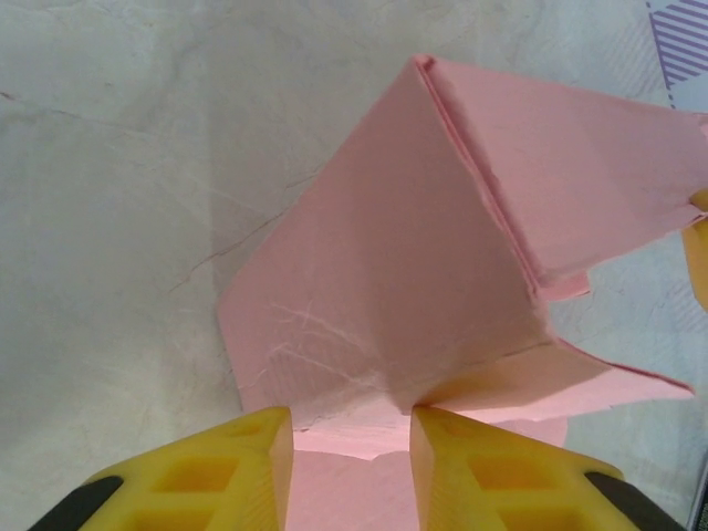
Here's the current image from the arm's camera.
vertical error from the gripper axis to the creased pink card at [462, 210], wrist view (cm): 5 up
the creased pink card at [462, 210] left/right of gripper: right
